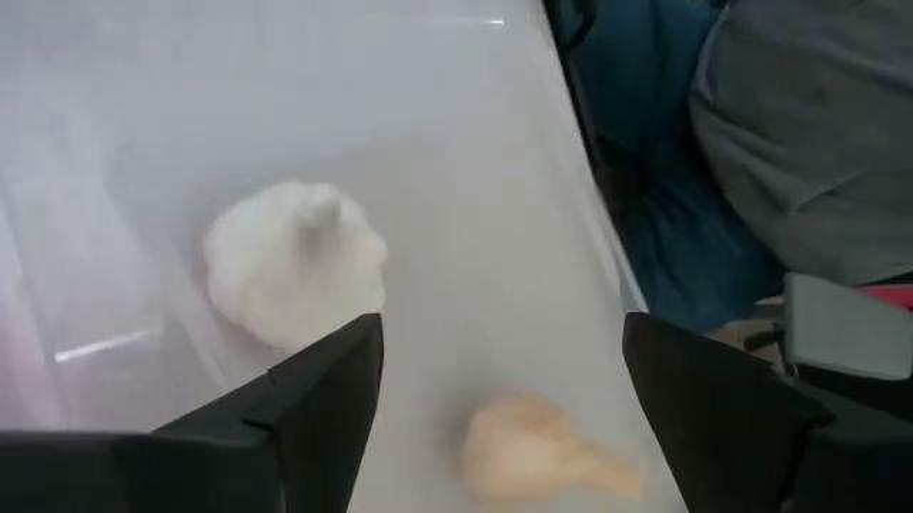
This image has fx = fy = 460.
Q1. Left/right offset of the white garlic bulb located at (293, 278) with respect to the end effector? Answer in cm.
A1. left by 7.1 cm

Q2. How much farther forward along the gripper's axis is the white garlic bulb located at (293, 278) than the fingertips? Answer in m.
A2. 0.058 m

